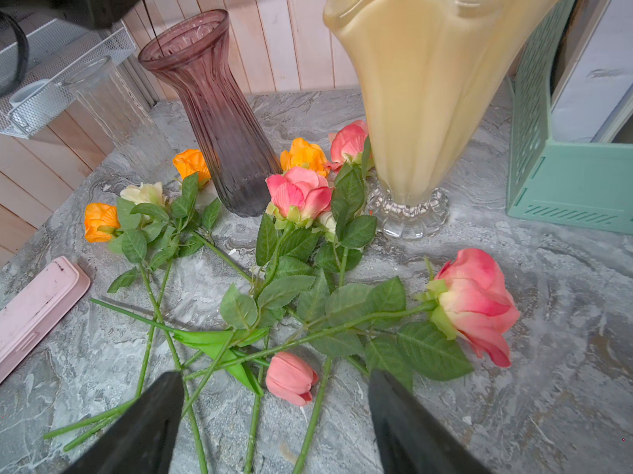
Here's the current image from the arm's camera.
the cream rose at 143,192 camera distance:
41 cm
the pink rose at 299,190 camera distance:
28 cm
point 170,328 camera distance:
29 cm
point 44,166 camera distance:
51 cm
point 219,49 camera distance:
24 cm
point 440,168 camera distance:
26 cm
